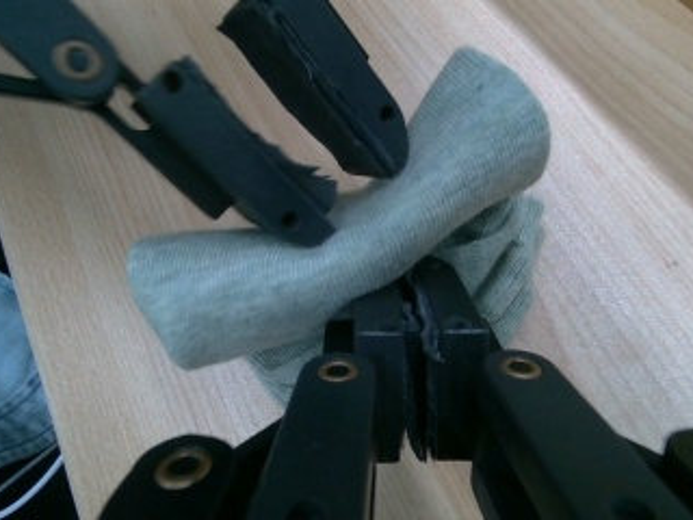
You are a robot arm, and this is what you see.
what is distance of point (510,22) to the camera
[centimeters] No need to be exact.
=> It's about 15cm away.
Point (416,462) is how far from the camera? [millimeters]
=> About 108mm from the camera.
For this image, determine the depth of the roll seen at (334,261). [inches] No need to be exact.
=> 3in.
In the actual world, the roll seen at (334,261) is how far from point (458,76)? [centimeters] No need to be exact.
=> ~4cm
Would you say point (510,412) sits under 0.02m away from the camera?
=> No.
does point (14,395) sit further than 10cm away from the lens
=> Yes.
